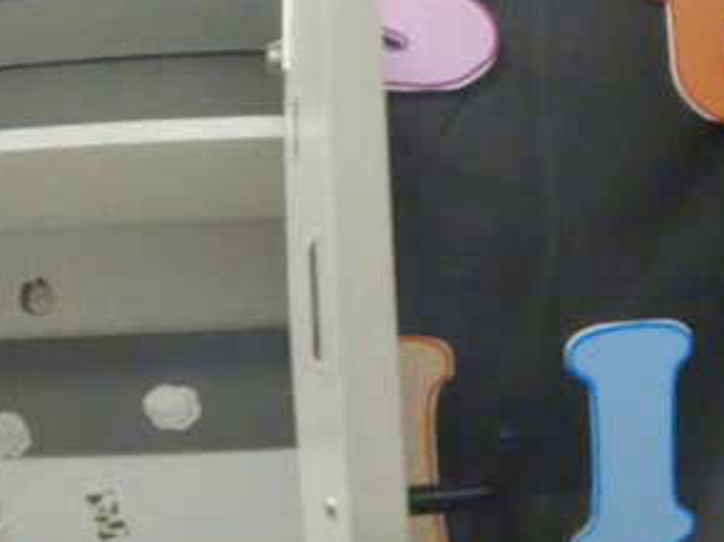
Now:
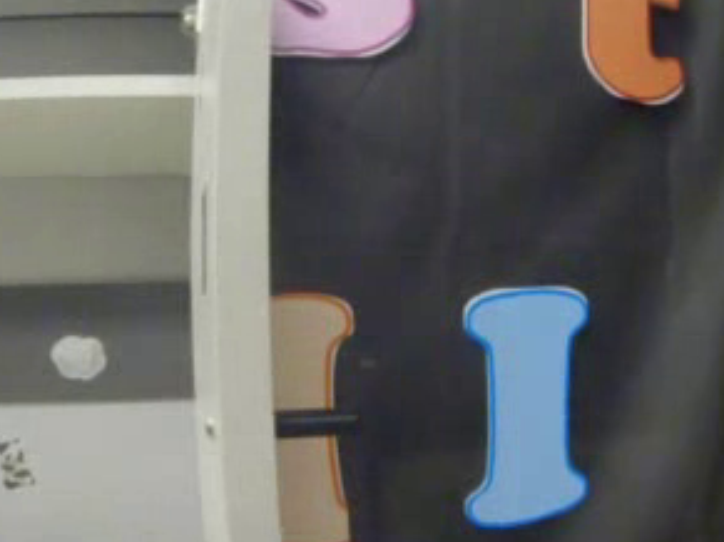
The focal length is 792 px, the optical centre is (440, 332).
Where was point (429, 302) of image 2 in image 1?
[530, 340]
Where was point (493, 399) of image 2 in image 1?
[598, 436]
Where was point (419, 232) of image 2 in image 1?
[518, 269]
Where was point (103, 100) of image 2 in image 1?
[187, 143]
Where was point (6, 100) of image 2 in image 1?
[87, 148]
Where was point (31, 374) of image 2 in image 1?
[123, 424]
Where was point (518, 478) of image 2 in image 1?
[625, 517]
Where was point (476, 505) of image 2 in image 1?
out of view
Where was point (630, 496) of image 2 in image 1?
out of view
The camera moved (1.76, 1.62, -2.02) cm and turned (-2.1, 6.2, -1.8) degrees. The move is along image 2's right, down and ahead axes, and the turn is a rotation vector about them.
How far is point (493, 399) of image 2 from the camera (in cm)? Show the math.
Match in image 1: (598, 436)
Lens distortion: too large to triangulate
Estimated depth ≈ 88.2 cm
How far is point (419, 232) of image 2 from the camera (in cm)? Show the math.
Match in image 1: (518, 269)
Lens distortion: too large to triangulate
Estimated depth ≈ 85.8 cm
